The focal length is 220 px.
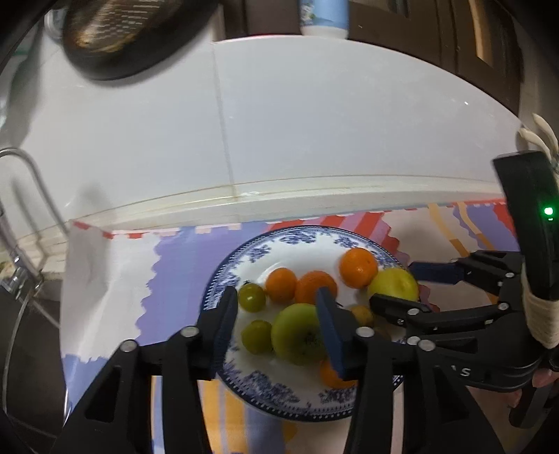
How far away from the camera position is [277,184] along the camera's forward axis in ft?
0.910

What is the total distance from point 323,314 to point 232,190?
0.219 meters

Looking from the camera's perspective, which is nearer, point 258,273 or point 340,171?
point 258,273

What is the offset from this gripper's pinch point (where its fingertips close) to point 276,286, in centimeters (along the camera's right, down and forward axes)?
(0.0, 1.0, 6.0)

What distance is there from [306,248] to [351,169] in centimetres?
12.7

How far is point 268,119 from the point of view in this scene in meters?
0.218

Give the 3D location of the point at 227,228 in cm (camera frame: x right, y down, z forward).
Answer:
(-6.6, -1.2, 28.0)

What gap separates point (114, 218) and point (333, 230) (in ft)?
1.082

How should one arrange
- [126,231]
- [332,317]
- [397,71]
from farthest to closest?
[126,231]
[397,71]
[332,317]

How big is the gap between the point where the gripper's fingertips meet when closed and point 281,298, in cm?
6.3

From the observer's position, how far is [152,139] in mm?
212

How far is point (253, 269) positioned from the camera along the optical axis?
0.232 meters

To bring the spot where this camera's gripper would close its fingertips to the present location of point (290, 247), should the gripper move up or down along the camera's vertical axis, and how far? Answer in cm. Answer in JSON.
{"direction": "up", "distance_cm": 2.2}

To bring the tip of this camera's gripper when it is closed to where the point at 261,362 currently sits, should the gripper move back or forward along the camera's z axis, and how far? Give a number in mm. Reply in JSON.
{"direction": "forward", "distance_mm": 26}

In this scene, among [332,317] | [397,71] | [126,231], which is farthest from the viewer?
[126,231]

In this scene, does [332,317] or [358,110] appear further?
[358,110]

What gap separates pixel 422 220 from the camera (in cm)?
28.2

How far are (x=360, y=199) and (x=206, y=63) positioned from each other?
264 millimetres

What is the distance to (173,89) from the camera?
0.177 meters

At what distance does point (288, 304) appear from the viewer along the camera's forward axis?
19.6 cm

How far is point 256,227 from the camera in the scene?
11.02 inches

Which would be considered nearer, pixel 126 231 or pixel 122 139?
pixel 122 139

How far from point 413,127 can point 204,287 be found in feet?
1.129

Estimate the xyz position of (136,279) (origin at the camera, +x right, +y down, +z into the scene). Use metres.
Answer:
(-0.185, 0.055, 0.234)

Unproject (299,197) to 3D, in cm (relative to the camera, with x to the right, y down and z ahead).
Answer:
(3.0, -5.2, 27.7)

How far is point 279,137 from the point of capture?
23.5 cm

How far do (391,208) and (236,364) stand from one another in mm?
297
